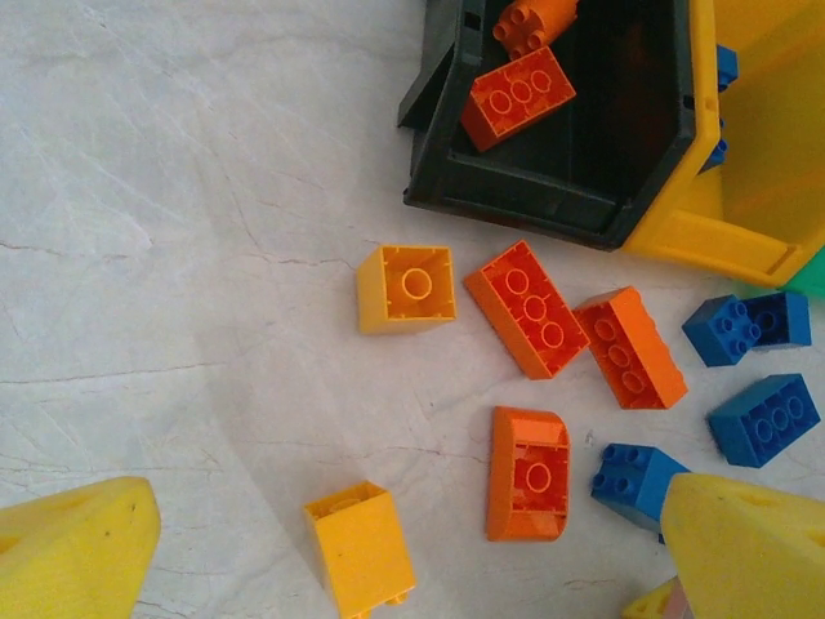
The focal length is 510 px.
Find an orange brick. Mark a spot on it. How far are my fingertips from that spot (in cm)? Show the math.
Where the fingertips would meet: at (409, 502), depth ≈ 9.3 cm
Orange brick: at (634, 360), depth ≈ 25.9 cm
Ahead = object depth - fingertip depth = 25.9 - 9.3 = 16.6 cm
Right of the fingertips ≈ 11.7 cm
Down from the fingertips ≈ -1.0 cm
Distance = √(ahead² + right² + down²) = √(16.6² + 11.7² + (-1.0)²) = 20.3 cm
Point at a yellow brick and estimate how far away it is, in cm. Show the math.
Location: (356, 525)
Opposite edges: (323, 563), (402, 538)
Size in the image = √((402 - 323)² + (563 - 538)²) = 83 px
Physical size ≈ 3.1 cm
Distance from the camera = focal length × physical size / size in the image = 510 × 3.1 / 83 = 19.0 cm
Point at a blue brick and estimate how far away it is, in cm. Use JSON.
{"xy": [771, 413], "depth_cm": 29.3}
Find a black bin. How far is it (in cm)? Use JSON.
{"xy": [634, 147], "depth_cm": 25.2}
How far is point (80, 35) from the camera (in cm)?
21.9
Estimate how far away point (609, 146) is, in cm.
27.0
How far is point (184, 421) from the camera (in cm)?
20.7
